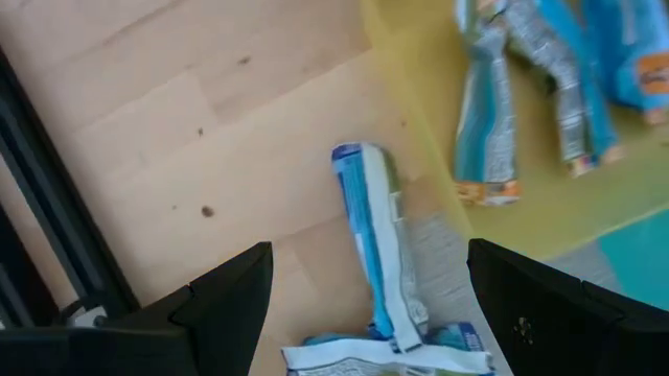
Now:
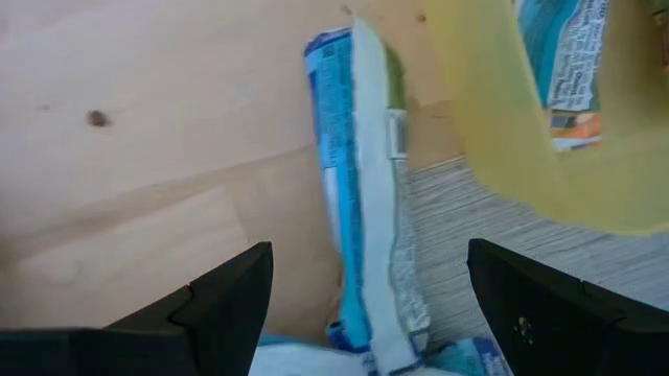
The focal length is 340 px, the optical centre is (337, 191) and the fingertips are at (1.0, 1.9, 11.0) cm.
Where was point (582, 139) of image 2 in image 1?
[510, 197]
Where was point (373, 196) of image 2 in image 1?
[385, 246]
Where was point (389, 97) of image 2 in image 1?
[389, 186]
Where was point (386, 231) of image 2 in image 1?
[395, 266]
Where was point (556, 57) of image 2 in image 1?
[486, 153]
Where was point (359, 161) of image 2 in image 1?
[374, 227]
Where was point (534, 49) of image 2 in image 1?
[474, 147]
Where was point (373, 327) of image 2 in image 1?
[394, 324]
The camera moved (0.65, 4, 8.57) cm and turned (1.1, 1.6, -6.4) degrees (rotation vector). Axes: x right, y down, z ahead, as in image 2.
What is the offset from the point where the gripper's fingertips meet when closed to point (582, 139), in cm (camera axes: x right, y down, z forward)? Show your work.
Same point in image 1: (510, 197)
Lens distortion: small
Corrected for the turn = (510, 197) rotated by (-1.1, -1.6, 6.4) degrees = (496, 222)
Parallax in x = 496 − 582 = -86 px
Pixels from centre = 496 − 337 = 159 px
Depth = (focal length × move right − pixels from centre × move ahead) ÷ parallax = (340 × 0.65 − 159 × 8.57) ÷ (-86) = (221 − 1362.63) ÷ (-86) = -1141.63 ÷ (-86) = 13.3 cm
Right of the camera = (x − centre x) × depth ÷ focal length = (582 − 337) × 13.3 ÷ 340 = 9.6 cm
Down from the camera = (y − centre y) × depth ÷ focal length = (139 − 191) × 13.3 ÷ 340 = -2.0 cm
From the fingertips = (right, down, depth) − fingertips = (9.6, -2.0, 13.3) − (1.0, 1.9, 11.0) = (8.6, -3.9, 2.3) cm
Would closing now pinch that exact spot? no
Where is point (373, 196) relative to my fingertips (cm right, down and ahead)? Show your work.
Same point in image 1: (385, 246)
Lens distortion: small
Corrected for the turn = (385, 246) rotated by (-1.1, -1.6, 6.4) degrees = (369, 257)
Parallax in y = 257 − 196 = 61 px
Pixels from centre = 257 − 191 = 66 px
Depth = (focal length × move down − pixels from centre × move ahead) ÷ parallax = (340 × 4 − 66 × 8.57) ÷ 61 = (1360 − 565.62) ÷ 61 = 794.38 ÷ 61 = 13.0 cm
Right of the camera = (x − centre x) × depth ÷ focal length = (373 − 337) × 13.0 ÷ 340 = 1.4 cm
Down from the camera = (y − centre y) × depth ÷ focal length = (196 − 191) × 13.0 ÷ 340 = 0.2 cm
From the fingertips = (right, down, depth) − fingertips = (1.4, 0.2, 13.0) − (1.0, 1.9, 11.0) = (0.4, -1.7, 2.0) cm
Would closing now pinch that exact spot? no
